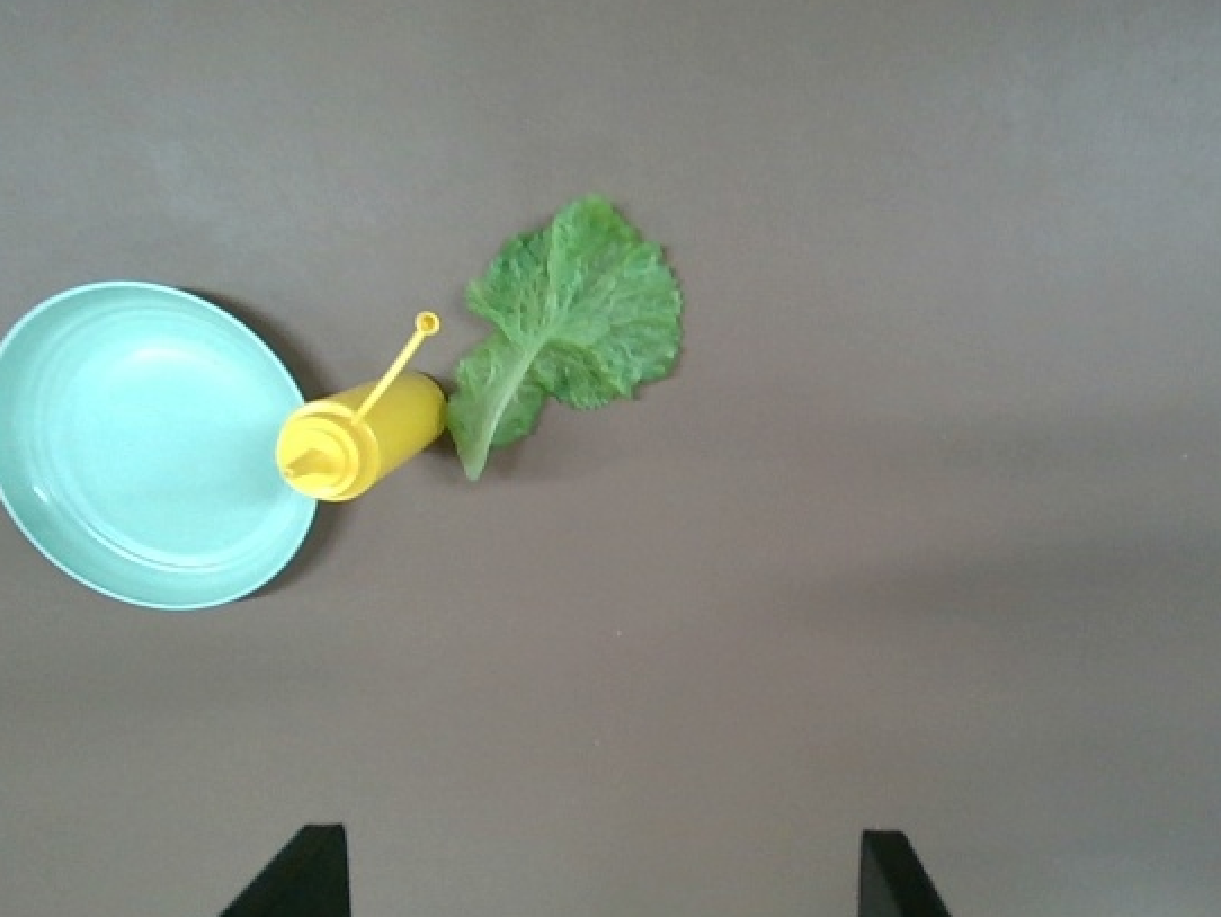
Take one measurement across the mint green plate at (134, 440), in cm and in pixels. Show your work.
True size ~ 19.8 cm
Edge pixels: (124, 282), (165, 608)
Size in the image = sqrt((165 - 124)**2 + (608 - 282)**2) = 329 px
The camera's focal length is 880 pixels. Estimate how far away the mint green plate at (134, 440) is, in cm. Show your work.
Distance = focal length * true size / size in the image = 880 * 19.8 / 329 = 53.0 cm
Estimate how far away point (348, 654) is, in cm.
58.3
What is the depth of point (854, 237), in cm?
51.1
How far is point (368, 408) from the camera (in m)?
0.399
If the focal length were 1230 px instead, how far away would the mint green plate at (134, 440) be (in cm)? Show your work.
Distance = focal length * true size / size in the image = 1230 * 19.8 / 329 = 74.0 cm
